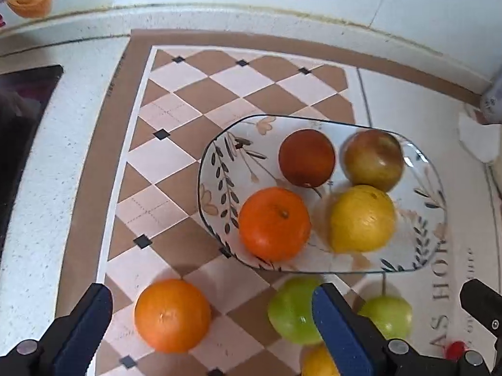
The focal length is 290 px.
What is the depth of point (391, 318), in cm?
20.4
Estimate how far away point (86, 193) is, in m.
0.295
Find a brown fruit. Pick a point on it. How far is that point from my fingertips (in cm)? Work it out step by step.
Where the fingertips would meet: at (210, 281), depth ≈ 13.1 cm
Brown fruit: at (305, 155), depth ≈ 24.5 cm
Forward = object depth - fingertip depth = 24.5 - 13.1 = 11.4 cm
Right of the fingertips ≈ 8.3 cm
Down from the fingertips ≈ -7.8 cm
Total distance = √(forward² + right² + down²) = √(11.4² + 8.3² + (-7.8)²) = 16.1 cm
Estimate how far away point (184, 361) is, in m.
0.243
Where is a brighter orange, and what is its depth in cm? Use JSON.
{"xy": [172, 313], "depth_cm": 21.3}
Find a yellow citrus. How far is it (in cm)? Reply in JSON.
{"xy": [364, 211], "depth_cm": 21.8}
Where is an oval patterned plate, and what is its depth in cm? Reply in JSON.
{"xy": [238, 163], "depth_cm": 29.1}
